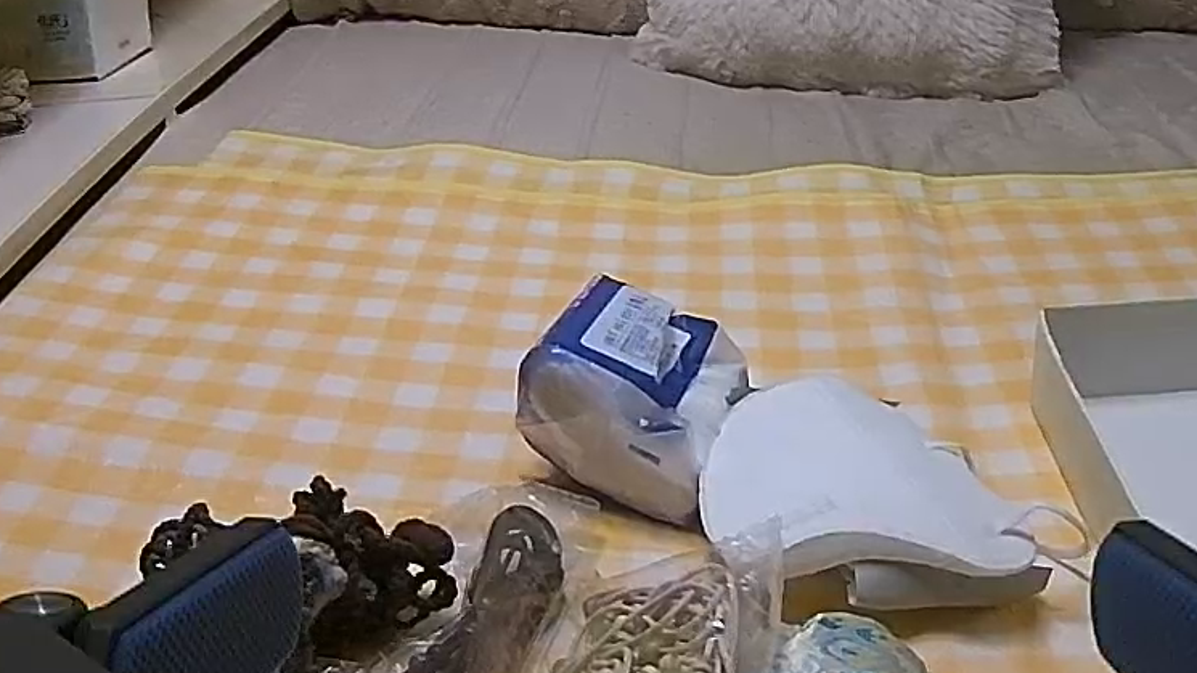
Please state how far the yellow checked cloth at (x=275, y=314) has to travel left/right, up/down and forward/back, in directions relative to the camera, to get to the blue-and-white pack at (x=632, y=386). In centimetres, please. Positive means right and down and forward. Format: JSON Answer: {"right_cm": 19.9, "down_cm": 2.0, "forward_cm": -14.0}
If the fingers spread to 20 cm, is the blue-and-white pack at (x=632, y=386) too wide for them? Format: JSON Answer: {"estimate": false}
